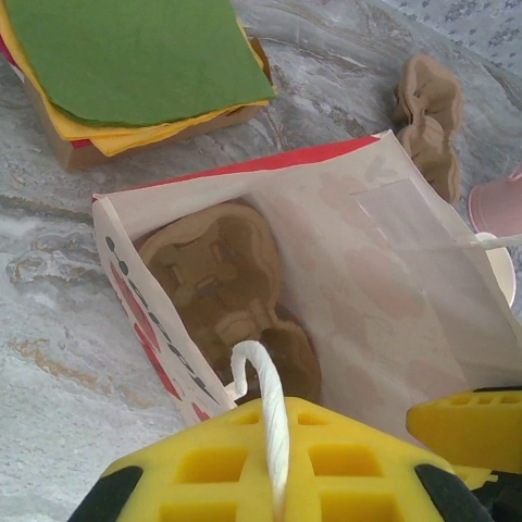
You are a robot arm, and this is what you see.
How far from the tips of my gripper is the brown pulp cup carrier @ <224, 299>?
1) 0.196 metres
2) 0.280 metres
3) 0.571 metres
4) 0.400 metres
2

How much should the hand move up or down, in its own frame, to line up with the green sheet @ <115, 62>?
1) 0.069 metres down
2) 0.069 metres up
2

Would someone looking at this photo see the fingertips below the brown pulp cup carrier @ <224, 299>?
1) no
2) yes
2

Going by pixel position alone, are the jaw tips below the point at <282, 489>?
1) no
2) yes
1

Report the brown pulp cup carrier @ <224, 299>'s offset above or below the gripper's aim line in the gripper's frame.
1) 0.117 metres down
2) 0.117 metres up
1

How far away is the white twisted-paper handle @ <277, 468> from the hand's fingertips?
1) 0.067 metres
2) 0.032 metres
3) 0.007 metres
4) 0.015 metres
2

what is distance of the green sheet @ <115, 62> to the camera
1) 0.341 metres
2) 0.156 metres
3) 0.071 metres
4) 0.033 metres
1

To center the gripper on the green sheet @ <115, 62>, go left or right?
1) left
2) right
1

